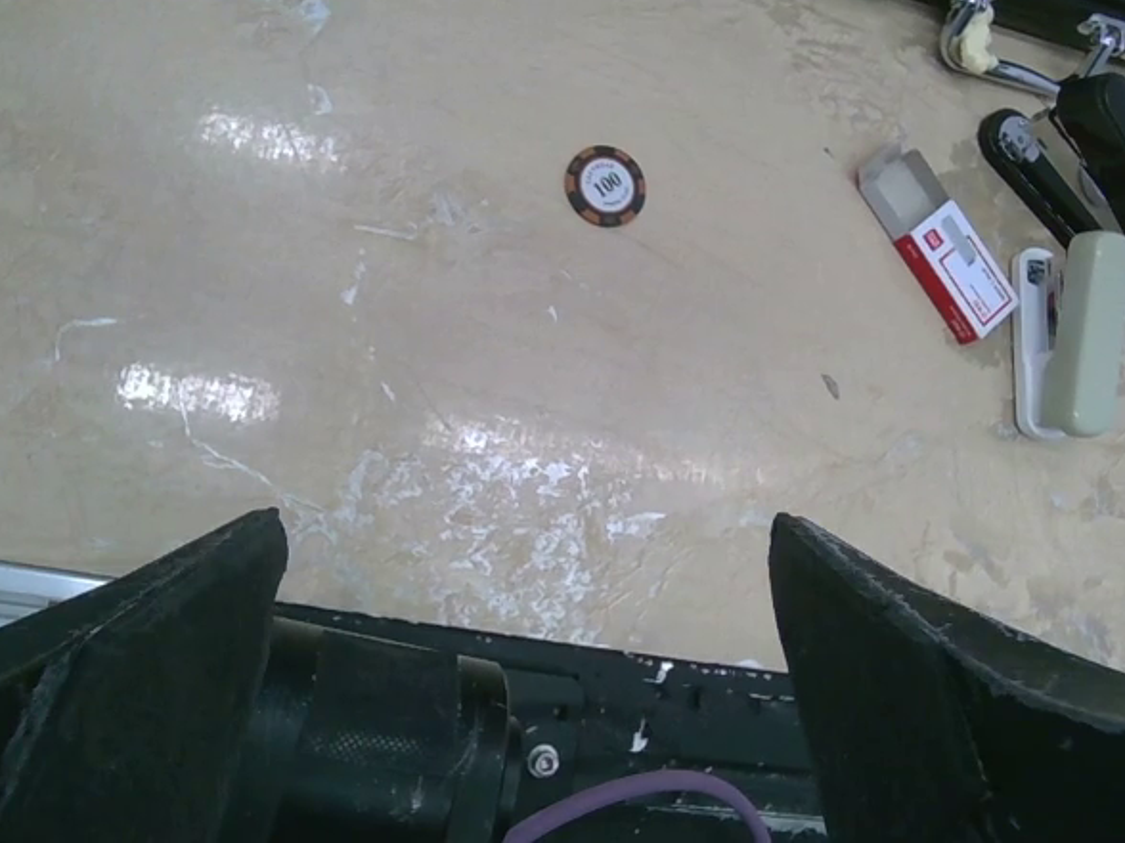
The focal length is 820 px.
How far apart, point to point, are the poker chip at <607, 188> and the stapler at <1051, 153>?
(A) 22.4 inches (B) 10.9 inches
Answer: (B) 10.9 inches
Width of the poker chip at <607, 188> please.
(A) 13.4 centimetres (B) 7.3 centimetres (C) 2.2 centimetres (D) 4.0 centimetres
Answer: (D) 4.0 centimetres
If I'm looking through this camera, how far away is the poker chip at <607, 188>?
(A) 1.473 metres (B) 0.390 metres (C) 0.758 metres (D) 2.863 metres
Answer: (B) 0.390 metres
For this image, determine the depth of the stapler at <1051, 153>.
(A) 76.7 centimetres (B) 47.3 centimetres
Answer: (B) 47.3 centimetres
